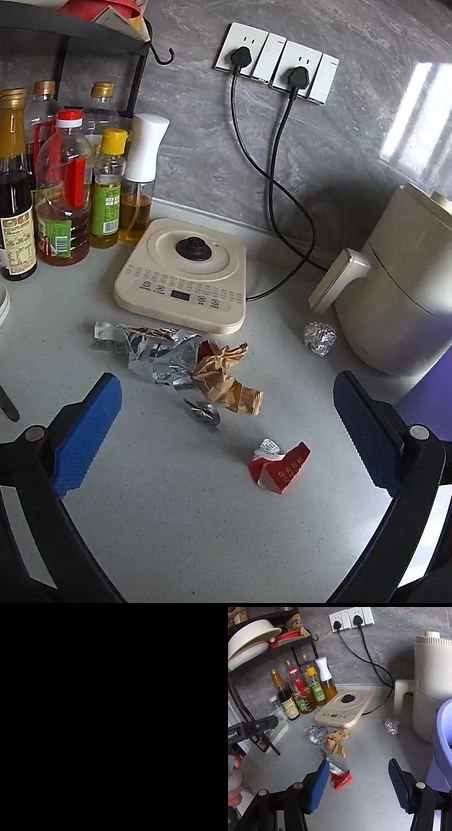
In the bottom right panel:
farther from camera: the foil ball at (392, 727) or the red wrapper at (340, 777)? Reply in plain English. Farther: the foil ball
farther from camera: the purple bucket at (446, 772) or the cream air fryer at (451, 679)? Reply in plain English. Farther: the cream air fryer
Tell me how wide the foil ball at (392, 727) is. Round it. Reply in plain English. Looks like 4 cm.
